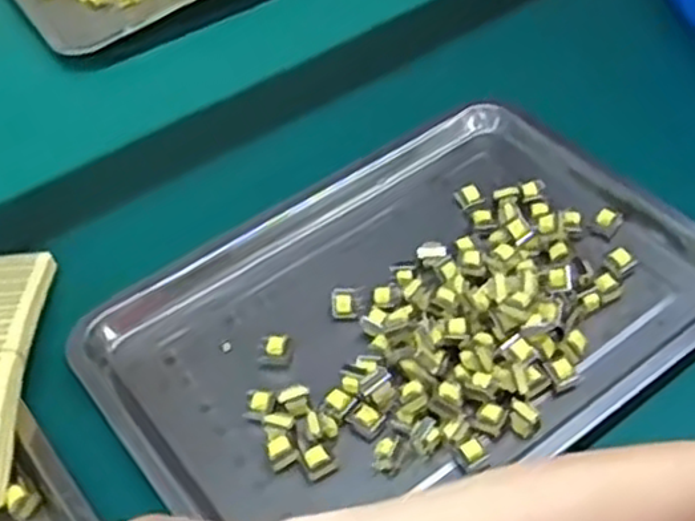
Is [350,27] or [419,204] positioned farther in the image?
[350,27]

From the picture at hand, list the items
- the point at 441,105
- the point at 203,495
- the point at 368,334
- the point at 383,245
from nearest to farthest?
the point at 203,495, the point at 368,334, the point at 383,245, the point at 441,105

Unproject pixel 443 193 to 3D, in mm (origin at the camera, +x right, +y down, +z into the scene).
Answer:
(76, -52, 680)

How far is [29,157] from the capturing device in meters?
1.11

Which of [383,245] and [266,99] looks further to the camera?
[266,99]

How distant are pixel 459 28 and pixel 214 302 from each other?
64.0 centimetres

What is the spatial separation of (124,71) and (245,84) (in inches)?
5.89

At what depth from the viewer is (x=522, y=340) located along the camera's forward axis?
1.734 ft

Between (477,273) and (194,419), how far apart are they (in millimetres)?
209

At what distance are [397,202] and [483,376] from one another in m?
0.20

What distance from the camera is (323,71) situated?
1186mm

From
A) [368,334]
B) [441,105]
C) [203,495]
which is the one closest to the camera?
[203,495]

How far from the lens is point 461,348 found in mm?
538

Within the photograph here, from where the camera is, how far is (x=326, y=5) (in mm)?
1170

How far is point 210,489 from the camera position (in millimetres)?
520

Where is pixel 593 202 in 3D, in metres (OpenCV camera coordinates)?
(0.183, -0.043, 0.632)

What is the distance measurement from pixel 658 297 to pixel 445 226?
16.5 cm

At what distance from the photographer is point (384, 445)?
50.4 cm

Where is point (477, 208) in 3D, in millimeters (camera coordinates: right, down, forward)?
(96, -38, 635)

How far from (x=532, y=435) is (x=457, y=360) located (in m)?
0.07

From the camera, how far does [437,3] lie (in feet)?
3.83

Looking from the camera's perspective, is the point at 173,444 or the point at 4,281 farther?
the point at 4,281

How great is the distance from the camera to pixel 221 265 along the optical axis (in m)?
0.67
